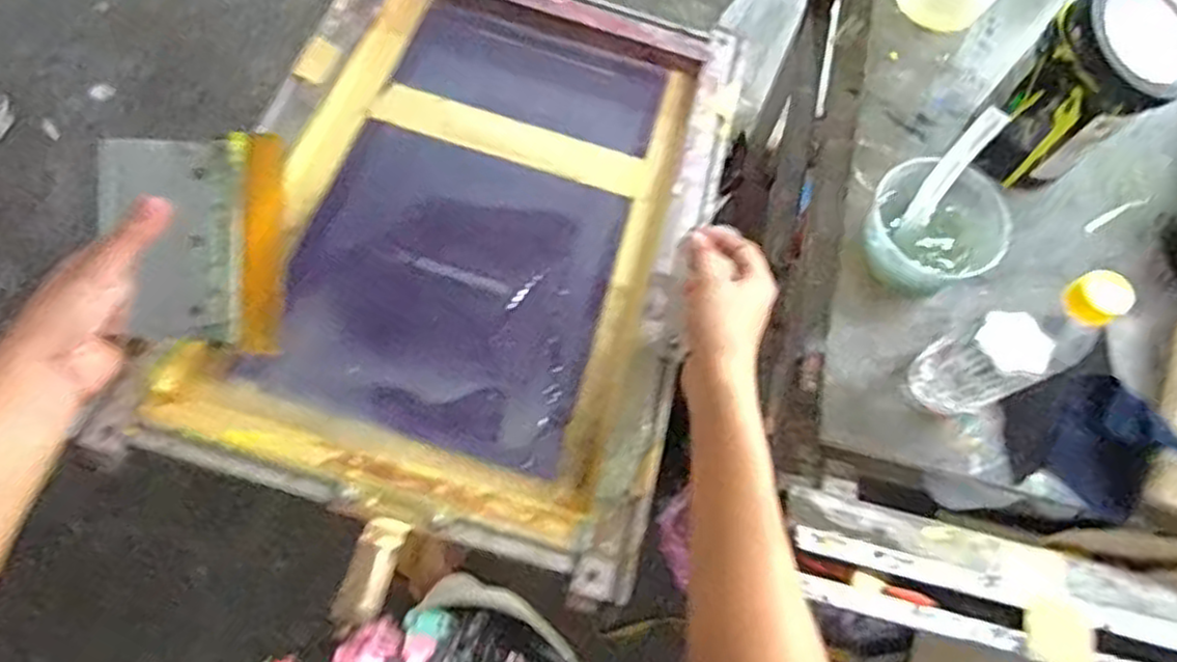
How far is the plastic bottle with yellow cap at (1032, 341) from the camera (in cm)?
56.2
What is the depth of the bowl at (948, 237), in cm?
69.1
